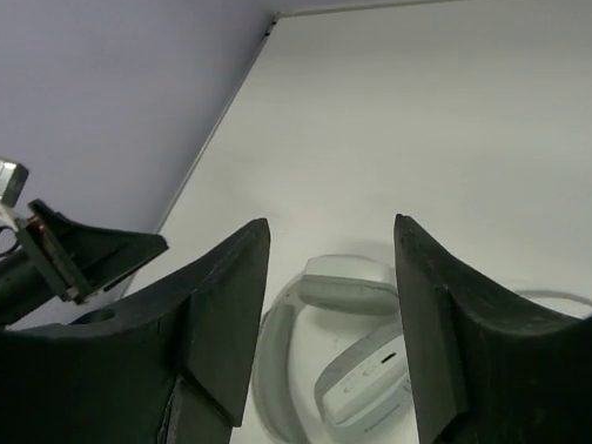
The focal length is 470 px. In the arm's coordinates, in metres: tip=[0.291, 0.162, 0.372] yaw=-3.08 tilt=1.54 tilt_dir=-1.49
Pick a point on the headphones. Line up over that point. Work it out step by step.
Headphones: pixel (362, 391)
Spot straight below the gripper: (556, 405)
Error right in the image ≈ -0.138 m
Error up in the image ≈ 0.011 m
Image right, in the arm's axes = (cos(yaw), sin(yaw)) = (cos(-3.08), sin(-3.08)) = (-0.998, -0.062)
Image up, in the arm's axes = (-sin(yaw), cos(yaw)) = (0.062, -0.998)
Move = error right × image right + error up × image up = -0.138 × (-0.998, -0.062) + 0.011 × (0.062, -0.998) = (0.138, -0.002) m
Target = tip + move = (0.291, 0.162) + (0.138, -0.002) = (0.429, 0.160) m
Distance to move = √(0.138² + (-0.002)²) = 0.138 m
Lined up before moving (within 0.02 m)? 0.138 ≥ 0.02, so no
